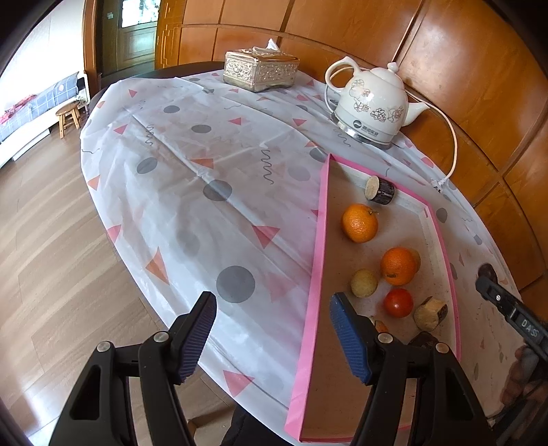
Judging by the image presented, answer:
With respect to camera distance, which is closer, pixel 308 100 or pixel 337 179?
pixel 337 179

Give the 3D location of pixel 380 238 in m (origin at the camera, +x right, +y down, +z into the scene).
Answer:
(0.128, -0.001, 0.226)

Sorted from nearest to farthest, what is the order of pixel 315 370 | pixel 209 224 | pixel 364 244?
pixel 315 370
pixel 209 224
pixel 364 244

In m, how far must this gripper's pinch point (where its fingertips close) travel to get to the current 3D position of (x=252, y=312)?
0.036

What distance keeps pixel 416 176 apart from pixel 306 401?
1.304 feet

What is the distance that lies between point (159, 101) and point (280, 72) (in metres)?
0.297

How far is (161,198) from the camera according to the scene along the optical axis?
0.620 ft

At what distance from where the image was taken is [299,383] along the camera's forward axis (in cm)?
11.7

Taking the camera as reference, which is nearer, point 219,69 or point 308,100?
point 308,100

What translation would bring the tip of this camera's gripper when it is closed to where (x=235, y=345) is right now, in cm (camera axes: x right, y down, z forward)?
(-2.9, 4.9, 1.8)

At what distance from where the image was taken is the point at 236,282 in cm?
16.4

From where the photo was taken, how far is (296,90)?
46.0 cm

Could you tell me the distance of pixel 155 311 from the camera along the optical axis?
6.58 inches

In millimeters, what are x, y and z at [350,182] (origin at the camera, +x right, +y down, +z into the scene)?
(108, -78, 269)

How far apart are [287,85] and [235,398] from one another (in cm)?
64.2

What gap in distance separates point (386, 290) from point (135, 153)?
34.0 cm

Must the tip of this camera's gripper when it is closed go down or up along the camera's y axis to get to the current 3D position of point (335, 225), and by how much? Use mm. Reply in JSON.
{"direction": "up", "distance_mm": 49}

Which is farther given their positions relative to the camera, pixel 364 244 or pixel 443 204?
pixel 443 204

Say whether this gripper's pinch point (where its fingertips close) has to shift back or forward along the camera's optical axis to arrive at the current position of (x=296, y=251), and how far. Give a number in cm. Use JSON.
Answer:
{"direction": "forward", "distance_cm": 6.1}

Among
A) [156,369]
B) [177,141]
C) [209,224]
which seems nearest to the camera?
[156,369]

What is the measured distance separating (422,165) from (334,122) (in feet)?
0.806

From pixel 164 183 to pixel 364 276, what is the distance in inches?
8.52

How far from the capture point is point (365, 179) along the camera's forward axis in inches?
10.40

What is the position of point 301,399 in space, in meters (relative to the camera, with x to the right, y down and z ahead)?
(0.018, 0.100, 0.102)

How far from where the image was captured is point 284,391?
136mm

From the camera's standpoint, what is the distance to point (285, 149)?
0.283m

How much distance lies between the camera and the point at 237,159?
24.7 centimetres
